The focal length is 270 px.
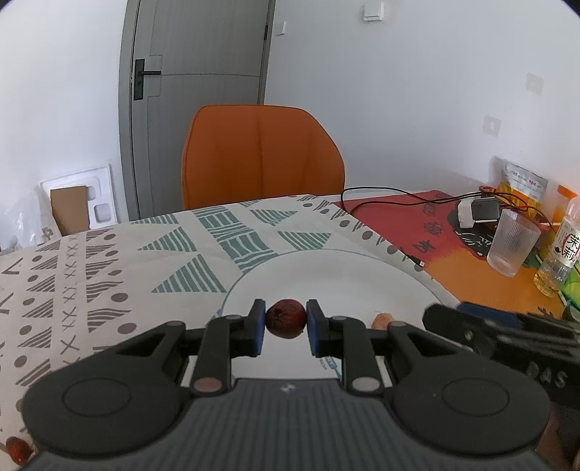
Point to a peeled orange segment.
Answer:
(382,321)

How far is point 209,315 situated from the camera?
0.787 feet

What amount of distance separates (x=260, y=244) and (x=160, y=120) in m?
1.335

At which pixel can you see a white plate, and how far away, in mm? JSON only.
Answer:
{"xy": [326, 268], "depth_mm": 279}

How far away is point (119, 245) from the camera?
316 mm

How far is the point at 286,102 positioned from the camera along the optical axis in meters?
1.365

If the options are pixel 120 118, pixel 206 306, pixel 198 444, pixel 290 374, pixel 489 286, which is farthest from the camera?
pixel 120 118

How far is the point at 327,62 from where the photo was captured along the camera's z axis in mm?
1029

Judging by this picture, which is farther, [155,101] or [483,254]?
[155,101]

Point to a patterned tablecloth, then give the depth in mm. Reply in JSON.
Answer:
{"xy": [109, 275], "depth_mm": 262}

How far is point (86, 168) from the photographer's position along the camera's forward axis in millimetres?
1164

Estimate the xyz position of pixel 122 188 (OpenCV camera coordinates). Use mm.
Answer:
(-965, -315, 1342)

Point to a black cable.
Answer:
[450,199]

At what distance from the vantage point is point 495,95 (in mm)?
502

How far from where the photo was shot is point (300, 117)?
0.747 m

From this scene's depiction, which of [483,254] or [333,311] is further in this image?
[483,254]

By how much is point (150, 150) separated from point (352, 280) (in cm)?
146.9

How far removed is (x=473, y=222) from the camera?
49.4 centimetres

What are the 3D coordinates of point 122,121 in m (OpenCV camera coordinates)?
(-0.897, -0.658, 1.155)

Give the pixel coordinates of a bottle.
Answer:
(558, 261)

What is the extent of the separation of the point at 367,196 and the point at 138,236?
478 millimetres

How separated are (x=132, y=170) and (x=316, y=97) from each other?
42.48 inches

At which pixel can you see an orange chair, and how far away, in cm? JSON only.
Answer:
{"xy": [261, 156], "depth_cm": 72.5}
